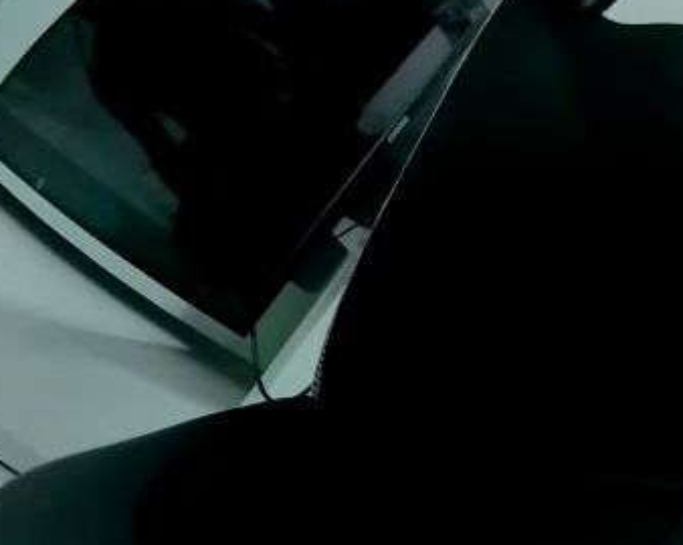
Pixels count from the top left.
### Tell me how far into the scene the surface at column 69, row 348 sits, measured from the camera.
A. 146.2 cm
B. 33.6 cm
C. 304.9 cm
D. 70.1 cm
B.

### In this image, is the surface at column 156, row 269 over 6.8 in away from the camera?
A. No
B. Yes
B.

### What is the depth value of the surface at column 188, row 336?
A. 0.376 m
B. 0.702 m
B.

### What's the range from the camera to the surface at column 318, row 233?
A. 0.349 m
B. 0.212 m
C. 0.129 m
A.

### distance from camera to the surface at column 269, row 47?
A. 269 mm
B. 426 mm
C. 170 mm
A.

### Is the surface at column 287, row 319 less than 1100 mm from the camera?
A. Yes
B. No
A.

